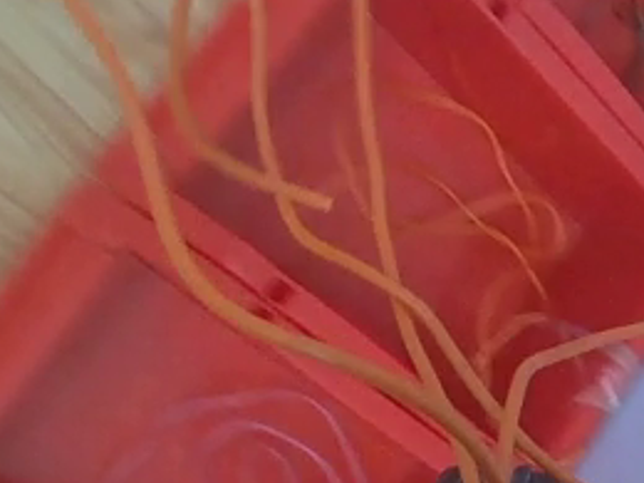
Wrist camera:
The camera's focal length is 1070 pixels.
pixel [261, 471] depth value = 41 centimeters.
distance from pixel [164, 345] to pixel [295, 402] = 5 centimeters.
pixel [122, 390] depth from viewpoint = 39 centimeters.
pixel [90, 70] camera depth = 38 centimeters.
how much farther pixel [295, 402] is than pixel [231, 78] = 6 centimeters.
